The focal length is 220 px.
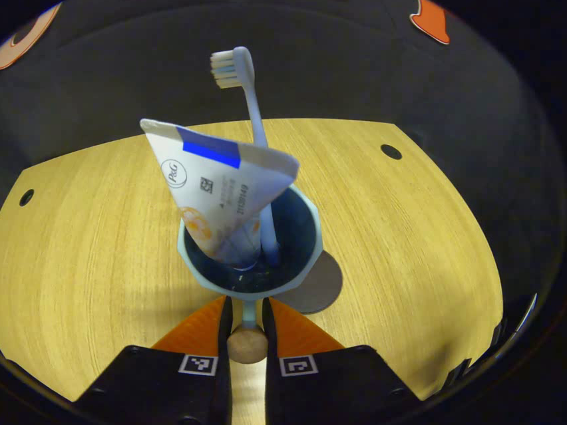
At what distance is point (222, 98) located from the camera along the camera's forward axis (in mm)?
336

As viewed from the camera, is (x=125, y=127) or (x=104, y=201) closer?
(x=104, y=201)

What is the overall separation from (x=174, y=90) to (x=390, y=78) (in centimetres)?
43.9

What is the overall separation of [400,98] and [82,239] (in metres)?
0.681

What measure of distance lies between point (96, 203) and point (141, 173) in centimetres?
9.4

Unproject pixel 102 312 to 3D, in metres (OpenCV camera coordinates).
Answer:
(-0.194, 0.132, 0.147)

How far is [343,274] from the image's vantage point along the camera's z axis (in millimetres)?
226

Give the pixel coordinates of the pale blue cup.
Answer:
(305, 257)

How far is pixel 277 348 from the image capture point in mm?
81

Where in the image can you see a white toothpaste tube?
(219, 187)

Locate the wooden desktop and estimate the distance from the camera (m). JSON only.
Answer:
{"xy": [82, 231], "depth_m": 0.201}

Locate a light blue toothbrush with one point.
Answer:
[255,118]

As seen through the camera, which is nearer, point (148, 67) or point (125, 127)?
point (148, 67)

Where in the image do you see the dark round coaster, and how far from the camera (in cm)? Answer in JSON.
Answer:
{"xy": [321, 290], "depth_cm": 21.0}

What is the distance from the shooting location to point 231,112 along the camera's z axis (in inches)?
14.65

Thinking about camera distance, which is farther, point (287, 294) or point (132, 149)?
point (132, 149)

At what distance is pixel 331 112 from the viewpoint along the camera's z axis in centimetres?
41.3

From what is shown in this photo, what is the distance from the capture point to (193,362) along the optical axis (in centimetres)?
5.9

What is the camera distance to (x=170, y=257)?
20.8cm

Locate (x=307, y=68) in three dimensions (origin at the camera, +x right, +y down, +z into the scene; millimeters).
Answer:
(59, -292, 303)

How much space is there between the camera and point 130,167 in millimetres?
289

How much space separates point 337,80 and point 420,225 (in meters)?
0.330
